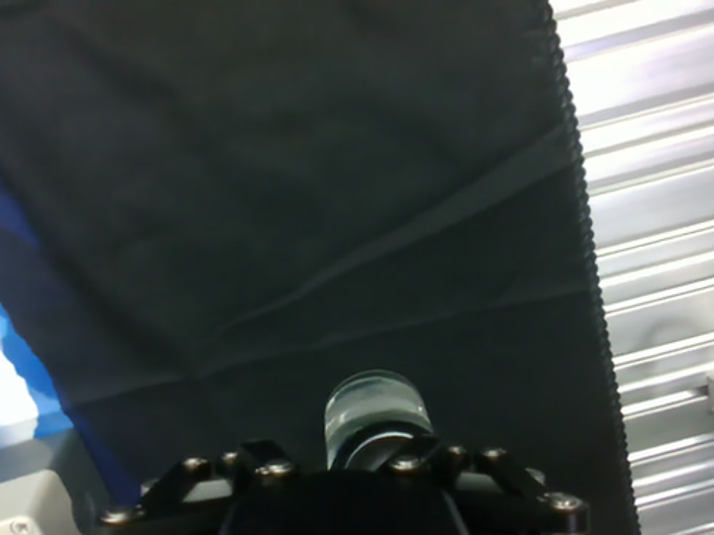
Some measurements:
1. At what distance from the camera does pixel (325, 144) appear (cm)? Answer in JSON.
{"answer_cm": 37.6}
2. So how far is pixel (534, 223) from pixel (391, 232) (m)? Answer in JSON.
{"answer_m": 0.086}
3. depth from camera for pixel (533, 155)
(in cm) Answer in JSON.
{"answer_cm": 38.9}
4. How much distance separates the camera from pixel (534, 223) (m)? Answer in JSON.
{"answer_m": 0.404}
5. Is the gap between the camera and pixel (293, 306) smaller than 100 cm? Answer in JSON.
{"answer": true}
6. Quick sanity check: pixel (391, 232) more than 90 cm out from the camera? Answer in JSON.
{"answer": false}
